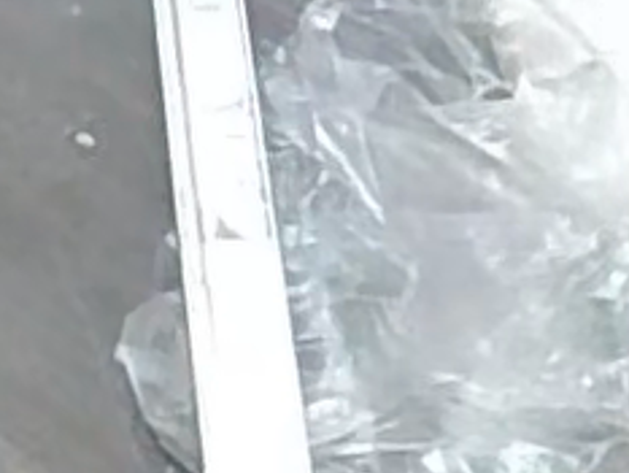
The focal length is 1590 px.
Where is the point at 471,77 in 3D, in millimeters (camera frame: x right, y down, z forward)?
(65, -67, 673)

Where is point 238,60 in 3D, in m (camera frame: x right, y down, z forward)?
(-0.031, -0.073, 0.661)

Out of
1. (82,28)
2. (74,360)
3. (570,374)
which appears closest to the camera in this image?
(570,374)

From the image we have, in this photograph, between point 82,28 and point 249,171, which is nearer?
point 249,171

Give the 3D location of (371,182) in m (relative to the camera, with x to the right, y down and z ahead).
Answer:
(0.023, -0.022, 0.652)

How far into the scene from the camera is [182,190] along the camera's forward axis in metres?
0.629

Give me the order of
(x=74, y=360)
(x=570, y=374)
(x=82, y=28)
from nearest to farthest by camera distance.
(x=570, y=374) < (x=74, y=360) < (x=82, y=28)

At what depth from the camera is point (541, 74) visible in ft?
2.191

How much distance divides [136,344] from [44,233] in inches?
3.58

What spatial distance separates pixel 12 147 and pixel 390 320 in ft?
0.627

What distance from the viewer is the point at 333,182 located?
25.72 inches

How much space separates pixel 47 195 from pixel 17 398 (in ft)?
0.309

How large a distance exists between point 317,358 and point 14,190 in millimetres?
154

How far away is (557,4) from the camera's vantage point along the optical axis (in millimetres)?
654

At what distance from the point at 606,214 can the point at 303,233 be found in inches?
5.15

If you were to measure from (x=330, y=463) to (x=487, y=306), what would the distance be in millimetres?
84

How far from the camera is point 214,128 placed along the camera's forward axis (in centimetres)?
64.6

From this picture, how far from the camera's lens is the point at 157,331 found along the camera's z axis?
0.614 meters

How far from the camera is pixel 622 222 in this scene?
0.562 metres

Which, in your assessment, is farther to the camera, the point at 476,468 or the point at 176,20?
the point at 176,20

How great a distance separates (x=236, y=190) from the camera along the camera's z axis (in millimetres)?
628

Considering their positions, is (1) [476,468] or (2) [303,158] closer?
(1) [476,468]

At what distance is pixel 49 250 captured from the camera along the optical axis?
65.8cm
